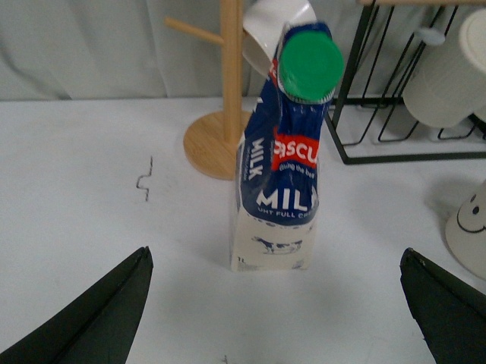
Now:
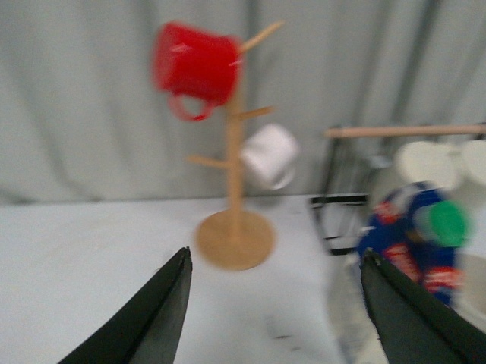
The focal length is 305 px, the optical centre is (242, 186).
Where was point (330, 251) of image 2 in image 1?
[344, 160]
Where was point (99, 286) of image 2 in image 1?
[70, 197]
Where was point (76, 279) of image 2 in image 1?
[42, 189]
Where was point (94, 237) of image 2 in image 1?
[62, 142]
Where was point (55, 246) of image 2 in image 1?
[14, 152]
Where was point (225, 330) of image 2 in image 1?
[219, 247]
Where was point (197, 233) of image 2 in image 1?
[185, 137]
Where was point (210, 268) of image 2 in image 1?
[202, 178]
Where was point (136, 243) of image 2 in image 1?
[113, 149]
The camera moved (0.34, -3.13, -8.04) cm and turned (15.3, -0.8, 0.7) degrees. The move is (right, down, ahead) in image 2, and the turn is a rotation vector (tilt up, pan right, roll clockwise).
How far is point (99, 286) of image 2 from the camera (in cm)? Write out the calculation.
In image 1: (70, 197)
Lens distortion: small
With the camera's turn undone = (70, 197) rotated by (-15.3, 0.8, -0.7) degrees = (68, 283)
Parallax in x = 68 - 99 = -31 px
Pixels from centre = 68 - 242 = -174 px
Depth = (focal length · move right - pixels from centre · move ahead) / parallax = (305 · 0.34 - (-174) · (-8.04)) / (-31) = (103.7 - 1398.96) / (-31) = -1295.26 / (-31) = 41.8 cm
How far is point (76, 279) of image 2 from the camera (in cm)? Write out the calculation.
In image 1: (42, 189)
Lens distortion: small
With the camera's turn undone = (42, 189) rotated by (-15.3, 0.8, -0.7) degrees = (41, 275)
Parallax in x = 41 - 76 = -35 px
Pixels from centre = 41 - 242 = -201 px
Depth = (focal length · move right - pixels from centre · move ahead) / parallax = (305 · 0.34 - (-201) · (-8.04)) / (-35) = (103.7 - 1616.04) / (-35) = -1512.34 / (-35) = 43.2 cm
